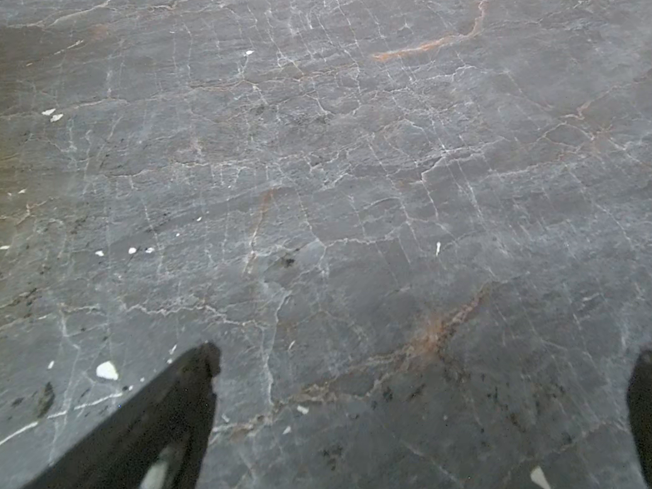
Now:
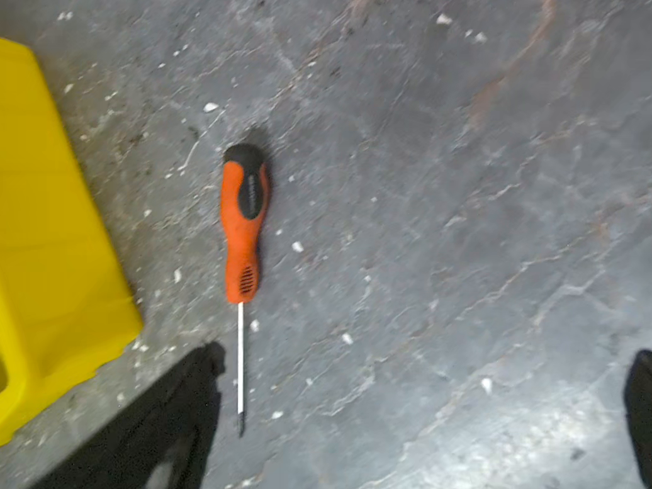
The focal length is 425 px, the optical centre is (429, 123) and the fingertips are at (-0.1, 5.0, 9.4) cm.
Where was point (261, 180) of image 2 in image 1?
out of view
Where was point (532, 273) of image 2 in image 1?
out of view
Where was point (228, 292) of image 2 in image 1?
out of view
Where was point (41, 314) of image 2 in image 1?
out of view
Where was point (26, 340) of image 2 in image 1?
out of view
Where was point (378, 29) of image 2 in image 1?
[430, 423]
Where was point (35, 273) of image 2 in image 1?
out of view
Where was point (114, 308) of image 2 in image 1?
out of view
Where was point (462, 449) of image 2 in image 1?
out of view
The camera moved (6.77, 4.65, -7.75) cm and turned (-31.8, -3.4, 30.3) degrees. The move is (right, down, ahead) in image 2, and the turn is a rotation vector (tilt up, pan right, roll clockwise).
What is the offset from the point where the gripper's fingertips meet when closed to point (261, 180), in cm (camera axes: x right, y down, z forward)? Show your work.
Same point in image 1: out of view, so can't triangulate
Depth by eye ~ 24.8 cm
Right of the camera ~ -9.8 cm
Down from the camera ~ 3.1 cm
Offset = (right, down, depth) - fingertips = (-9.8, 3.1, 24.8) - (-0.1, 5.0, 9.4) = (-9.7, -1.9, 15.4) cm
Between the fingers? no
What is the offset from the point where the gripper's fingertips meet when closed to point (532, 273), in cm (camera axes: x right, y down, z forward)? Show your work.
Same point in image 1: out of view, so can't triangulate
Depth by eye ~ 22.0 cm
Right of the camera ~ 5.4 cm
Down from the camera ~ 7.3 cm
Offset = (right, down, depth) - fingertips = (5.4, 7.3, 22.0) - (-0.1, 5.0, 9.4) = (5.5, 2.3, 12.6) cm
Between the fingers? no
